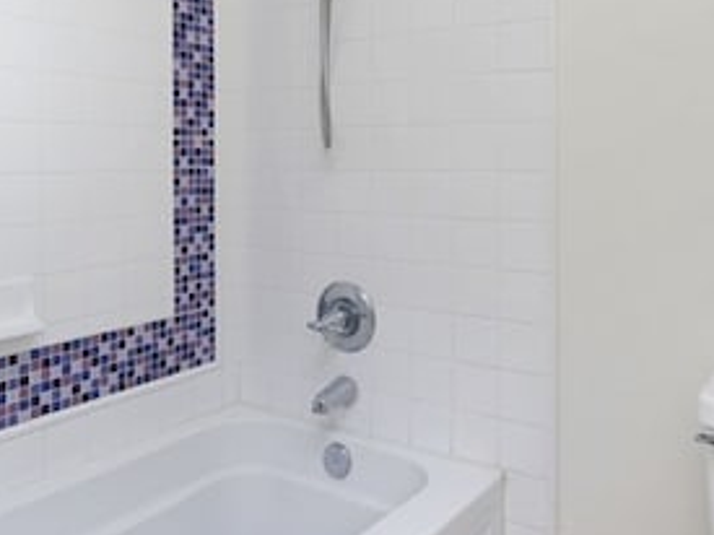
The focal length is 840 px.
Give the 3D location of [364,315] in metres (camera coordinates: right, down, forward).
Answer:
(0.02, 0.12, 2.10)

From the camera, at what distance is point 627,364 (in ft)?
5.97

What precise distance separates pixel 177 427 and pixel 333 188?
754 mm

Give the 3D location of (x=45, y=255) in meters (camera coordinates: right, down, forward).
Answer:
(-0.70, -0.03, 1.84)

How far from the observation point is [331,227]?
7.22 ft

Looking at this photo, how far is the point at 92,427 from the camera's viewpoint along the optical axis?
1946 mm

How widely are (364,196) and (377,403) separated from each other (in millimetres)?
528

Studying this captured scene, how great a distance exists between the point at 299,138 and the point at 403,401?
0.74 meters

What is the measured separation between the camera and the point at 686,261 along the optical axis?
174cm

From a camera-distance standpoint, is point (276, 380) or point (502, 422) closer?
point (502, 422)

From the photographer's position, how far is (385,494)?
204cm

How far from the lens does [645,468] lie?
1.81 metres

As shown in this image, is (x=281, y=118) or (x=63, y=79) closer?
(x=63, y=79)

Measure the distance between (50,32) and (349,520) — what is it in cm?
134

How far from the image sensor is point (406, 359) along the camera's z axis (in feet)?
6.86

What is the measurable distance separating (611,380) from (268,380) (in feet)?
3.17

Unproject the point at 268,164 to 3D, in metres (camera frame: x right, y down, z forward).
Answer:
(-0.25, -0.28, 2.31)

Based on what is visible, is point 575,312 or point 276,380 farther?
point 276,380

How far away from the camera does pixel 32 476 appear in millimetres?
1802

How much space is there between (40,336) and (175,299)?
430 millimetres

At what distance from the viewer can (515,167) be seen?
1914mm
